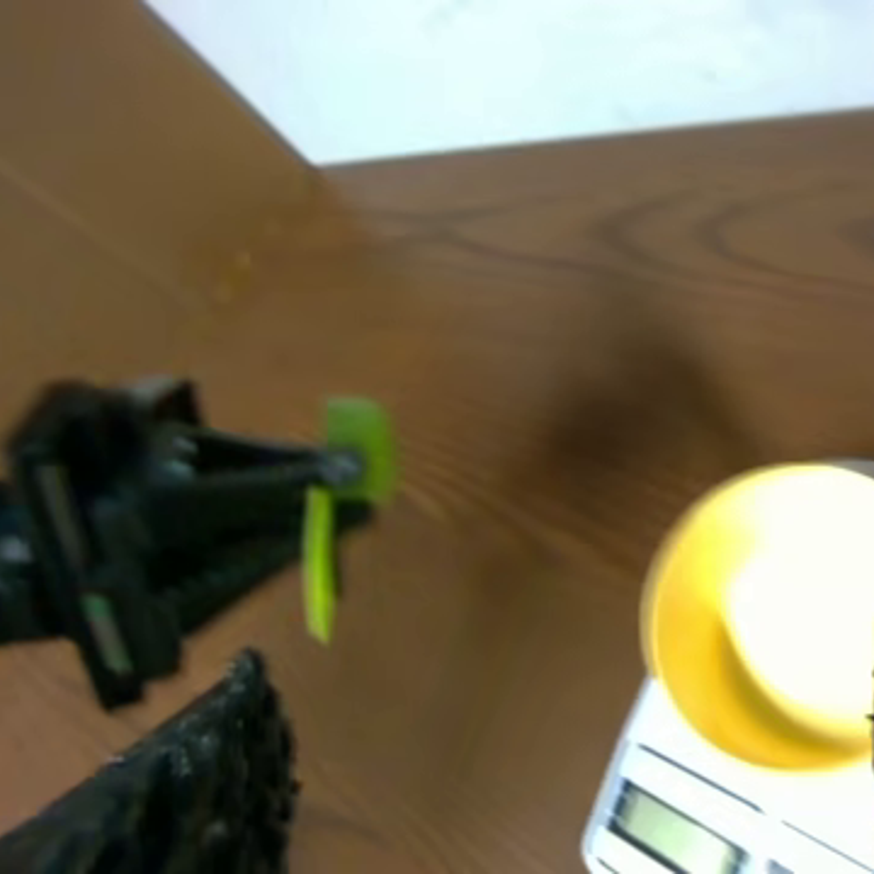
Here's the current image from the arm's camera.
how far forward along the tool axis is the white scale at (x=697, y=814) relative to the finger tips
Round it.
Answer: 17 cm.
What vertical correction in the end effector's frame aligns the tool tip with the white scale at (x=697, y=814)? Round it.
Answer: Down: 22 cm.
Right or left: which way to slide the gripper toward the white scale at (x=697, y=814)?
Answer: Right.
